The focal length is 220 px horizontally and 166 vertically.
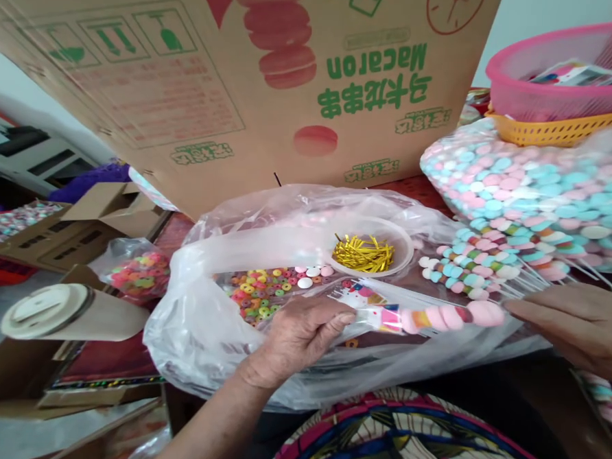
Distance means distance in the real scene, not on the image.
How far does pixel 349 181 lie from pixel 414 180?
203 millimetres

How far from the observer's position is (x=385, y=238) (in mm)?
438

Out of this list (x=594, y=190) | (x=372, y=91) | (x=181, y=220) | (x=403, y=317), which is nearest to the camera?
(x=403, y=317)

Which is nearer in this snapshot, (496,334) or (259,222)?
(496,334)

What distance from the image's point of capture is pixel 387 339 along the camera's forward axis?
314 millimetres

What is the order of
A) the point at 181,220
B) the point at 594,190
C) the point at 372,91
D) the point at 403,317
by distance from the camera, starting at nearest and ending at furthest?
1. the point at 403,317
2. the point at 594,190
3. the point at 372,91
4. the point at 181,220

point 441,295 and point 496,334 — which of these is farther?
point 441,295

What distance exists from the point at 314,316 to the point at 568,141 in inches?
22.46

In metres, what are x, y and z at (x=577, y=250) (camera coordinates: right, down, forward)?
(0.406, 0.042, 0.277)

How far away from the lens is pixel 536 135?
34.7 centimetres

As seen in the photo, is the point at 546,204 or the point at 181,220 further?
the point at 181,220

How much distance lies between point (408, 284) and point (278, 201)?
12.80 inches

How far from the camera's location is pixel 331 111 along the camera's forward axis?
42.4 centimetres

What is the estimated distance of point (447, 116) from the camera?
474mm

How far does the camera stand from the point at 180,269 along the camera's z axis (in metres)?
0.257

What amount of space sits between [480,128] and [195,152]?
630mm

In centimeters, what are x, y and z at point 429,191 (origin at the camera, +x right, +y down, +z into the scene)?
(34.6, -14.1, 57.3)

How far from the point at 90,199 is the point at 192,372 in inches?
67.88

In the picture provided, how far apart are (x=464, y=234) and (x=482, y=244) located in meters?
0.037

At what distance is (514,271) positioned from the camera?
0.999 feet

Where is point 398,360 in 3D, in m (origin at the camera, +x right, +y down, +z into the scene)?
(0.121, 0.227, 0.268)

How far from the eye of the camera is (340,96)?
406mm

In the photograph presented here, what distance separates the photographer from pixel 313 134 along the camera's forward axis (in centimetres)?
45.5
